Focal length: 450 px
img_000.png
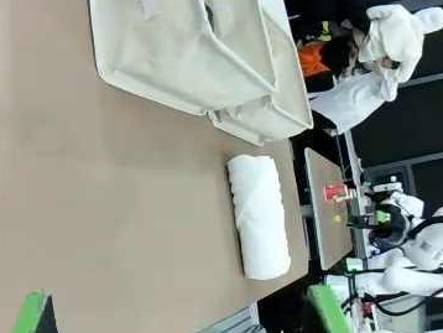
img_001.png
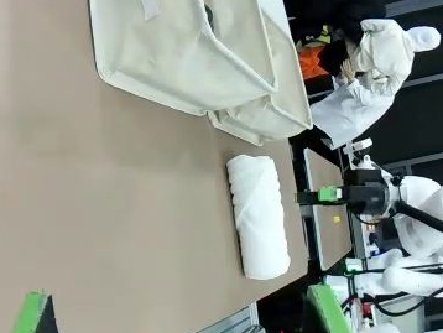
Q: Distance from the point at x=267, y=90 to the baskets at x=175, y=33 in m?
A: 0.228
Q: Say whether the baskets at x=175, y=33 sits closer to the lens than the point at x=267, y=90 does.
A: Yes.
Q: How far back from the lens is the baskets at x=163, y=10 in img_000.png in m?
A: 0.454
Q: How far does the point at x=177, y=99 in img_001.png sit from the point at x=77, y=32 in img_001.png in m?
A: 0.198
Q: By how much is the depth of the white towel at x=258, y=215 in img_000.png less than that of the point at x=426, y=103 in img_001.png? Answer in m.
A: 3.532
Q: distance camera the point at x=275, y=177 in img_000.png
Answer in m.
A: 0.767
